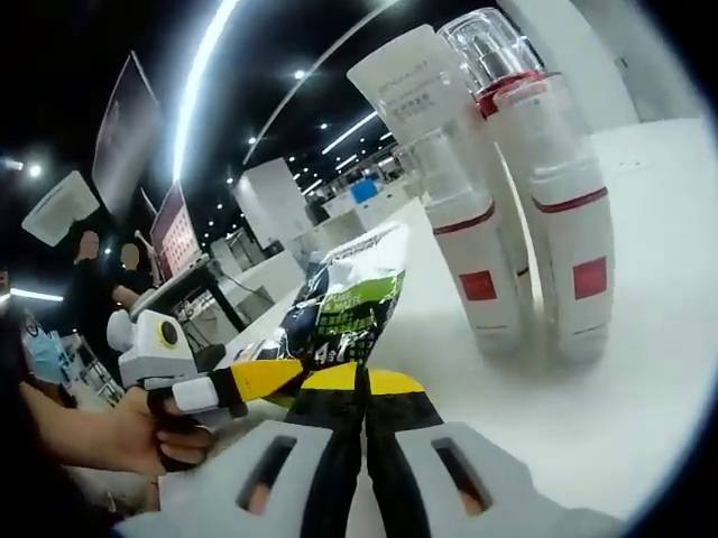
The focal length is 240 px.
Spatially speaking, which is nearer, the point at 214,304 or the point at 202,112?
the point at 214,304

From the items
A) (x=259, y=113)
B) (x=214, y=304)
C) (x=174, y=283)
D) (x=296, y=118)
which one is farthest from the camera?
(x=296, y=118)

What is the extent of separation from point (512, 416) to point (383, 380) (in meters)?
0.067

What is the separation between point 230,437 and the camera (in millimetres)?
148

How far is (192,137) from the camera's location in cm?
227.1

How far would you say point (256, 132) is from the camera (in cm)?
329.6

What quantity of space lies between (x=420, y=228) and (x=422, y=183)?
0.370 meters

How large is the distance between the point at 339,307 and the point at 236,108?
3538 mm

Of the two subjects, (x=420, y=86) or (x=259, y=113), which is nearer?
(x=420, y=86)

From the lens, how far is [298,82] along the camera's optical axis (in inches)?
98.32

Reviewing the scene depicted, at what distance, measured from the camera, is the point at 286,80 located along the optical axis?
238.5 cm

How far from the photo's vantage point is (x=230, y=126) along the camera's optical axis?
105.16 inches

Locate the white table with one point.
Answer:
(628, 370)

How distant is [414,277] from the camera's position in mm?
272

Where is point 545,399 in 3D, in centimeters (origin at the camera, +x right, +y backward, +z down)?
(8.7, -7.3, 6.4)

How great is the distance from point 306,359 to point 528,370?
0.141 meters

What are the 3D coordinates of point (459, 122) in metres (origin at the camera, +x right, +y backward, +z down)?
(0.046, -0.093, -0.069)

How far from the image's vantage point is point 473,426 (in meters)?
0.086
